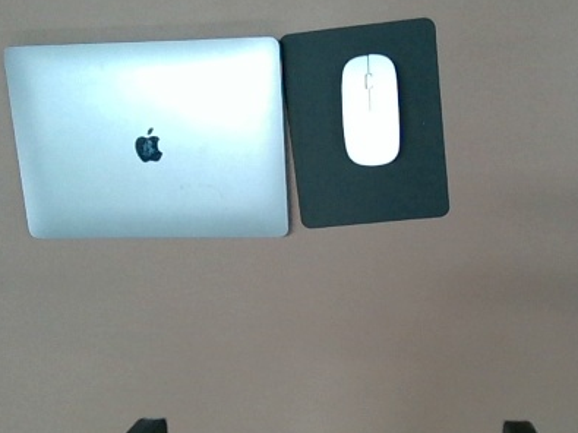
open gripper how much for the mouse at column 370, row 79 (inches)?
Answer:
2.3 inches
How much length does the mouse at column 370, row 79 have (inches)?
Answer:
4.5 inches
